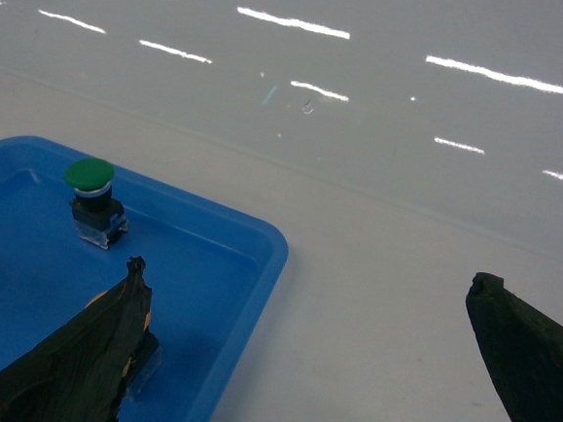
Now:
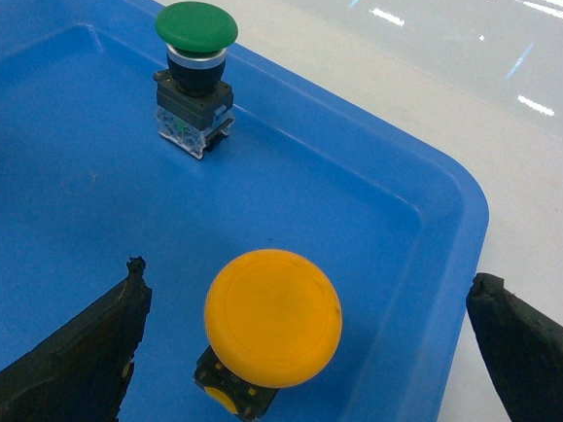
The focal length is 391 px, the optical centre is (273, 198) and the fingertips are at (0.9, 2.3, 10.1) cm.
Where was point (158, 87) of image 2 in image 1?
[73, 209]
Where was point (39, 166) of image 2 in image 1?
out of view
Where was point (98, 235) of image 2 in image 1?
[36, 308]
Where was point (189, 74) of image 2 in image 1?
[88, 200]
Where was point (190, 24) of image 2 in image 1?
[84, 173]
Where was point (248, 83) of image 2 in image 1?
[139, 195]
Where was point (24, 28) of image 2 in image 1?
out of view
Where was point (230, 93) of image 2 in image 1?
[120, 205]
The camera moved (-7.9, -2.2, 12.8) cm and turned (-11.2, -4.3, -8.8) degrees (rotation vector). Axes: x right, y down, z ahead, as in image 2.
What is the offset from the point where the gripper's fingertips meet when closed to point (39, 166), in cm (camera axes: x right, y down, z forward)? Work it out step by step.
Same point in image 1: out of view, so can't triangulate
Depth by eye ≈ 20.6 cm
Right of the camera = (x − centre x) × depth ÷ focal length = (39 − 273) × 20.6 ÷ 391 = -12.3 cm
Down from the camera = (y − centre y) × depth ÷ focal length = (166 − 198) × 20.6 ÷ 391 = -1.7 cm
Offset = (right, down, depth) − fingertips = (-12.3, -1.7, 20.6) − (0.9, 2.3, 10.1) = (-13.2, -4.0, 10.5) cm
Would the fingertips close on that exact spot? no
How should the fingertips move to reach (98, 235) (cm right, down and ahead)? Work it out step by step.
Same point in image 1: (36, 308)
Lens distortion: small
Corrected for the turn = (36, 308) rotated by (11.2, 4.3, 8.8) degrees = (72, 194)
Disparity in y = 194 − 235 = -41 px
Pixels from centre = 194 − 198 = -4 px
Depth = (focal length × move down − pixels from centre × move ahead) ÷ disparity = (391 × (-2.2) − (-4) × 12.8) ÷ (-41) = (-860.2 − (-51.2)) ÷ (-41) = -809 ÷ (-41) = 19.7 cm
Right of the camera = (x − centre x) × depth ÷ focal length = (98 − 273) × 19.7 ÷ 391 = -8.8 cm
Down from the camera = (y − centre y) × depth ÷ focal length = (235 − 198) × 19.7 ÷ 391 = 1.9 cm
Offset = (right, down, depth) − fingertips = (-8.8, 1.9, 19.7) − (0.9, 2.3, 10.1) = (-9.7, -0.4, 9.6) cm
Would the fingertips close on that exact spot? no
